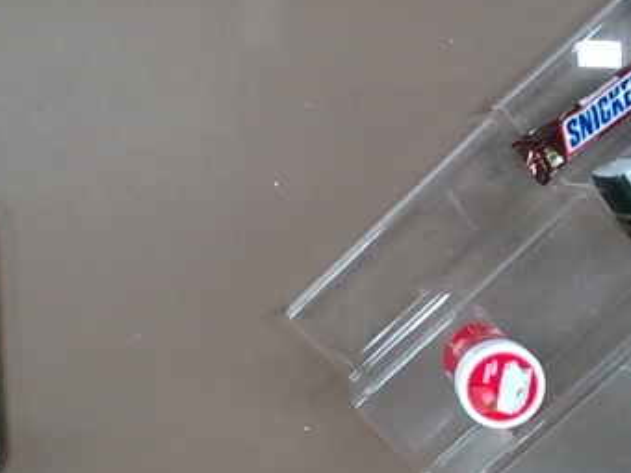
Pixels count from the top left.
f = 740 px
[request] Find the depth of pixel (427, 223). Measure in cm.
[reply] Around 58.7 cm.
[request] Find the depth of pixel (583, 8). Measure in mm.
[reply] Its depth is about 572 mm.
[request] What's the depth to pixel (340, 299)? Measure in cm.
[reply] I'd estimate 59.6 cm.
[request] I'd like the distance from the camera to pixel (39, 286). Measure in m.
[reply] It's 0.612 m away.
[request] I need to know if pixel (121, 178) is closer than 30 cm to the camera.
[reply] no
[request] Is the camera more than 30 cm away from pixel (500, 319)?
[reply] yes
